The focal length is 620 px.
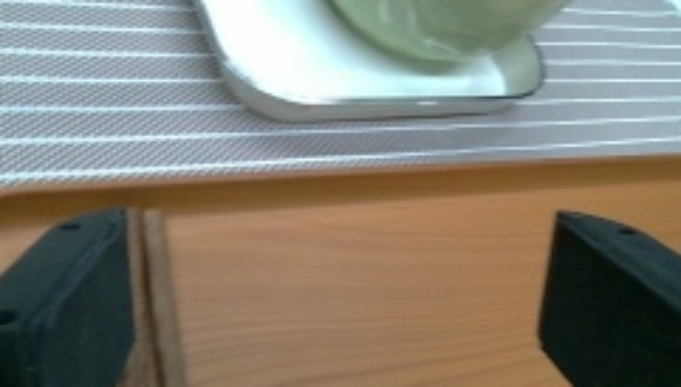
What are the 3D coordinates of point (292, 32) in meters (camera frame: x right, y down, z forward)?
(-0.020, -0.064, 0.253)

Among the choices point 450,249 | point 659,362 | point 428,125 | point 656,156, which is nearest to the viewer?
point 659,362

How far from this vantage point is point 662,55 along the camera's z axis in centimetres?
36.4

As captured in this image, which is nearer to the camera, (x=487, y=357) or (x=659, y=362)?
(x=659, y=362)

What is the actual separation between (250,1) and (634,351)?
21.2 centimetres

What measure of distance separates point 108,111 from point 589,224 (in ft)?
0.511

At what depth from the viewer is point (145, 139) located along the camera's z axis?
0.653 ft

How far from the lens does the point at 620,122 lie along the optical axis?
1.010ft

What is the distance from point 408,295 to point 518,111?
0.124 m

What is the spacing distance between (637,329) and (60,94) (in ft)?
0.587

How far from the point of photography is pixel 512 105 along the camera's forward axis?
282mm

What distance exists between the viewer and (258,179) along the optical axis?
189mm

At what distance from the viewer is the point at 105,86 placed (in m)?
0.205

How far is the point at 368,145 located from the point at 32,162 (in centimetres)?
11.8

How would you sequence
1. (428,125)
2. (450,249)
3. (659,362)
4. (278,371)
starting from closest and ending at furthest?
(659,362) < (278,371) < (450,249) < (428,125)

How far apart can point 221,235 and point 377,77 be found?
0.352 ft

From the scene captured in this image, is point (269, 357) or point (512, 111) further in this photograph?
point (512, 111)

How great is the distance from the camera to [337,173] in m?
0.202

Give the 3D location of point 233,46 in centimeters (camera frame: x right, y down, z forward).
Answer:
(-4.1, -5.5, 23.6)

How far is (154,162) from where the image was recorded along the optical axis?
0.196 m

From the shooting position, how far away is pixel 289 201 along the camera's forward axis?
0.198 meters

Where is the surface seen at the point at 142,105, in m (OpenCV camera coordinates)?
(-0.067, -0.029, 0.206)

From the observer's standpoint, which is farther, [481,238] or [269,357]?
[481,238]
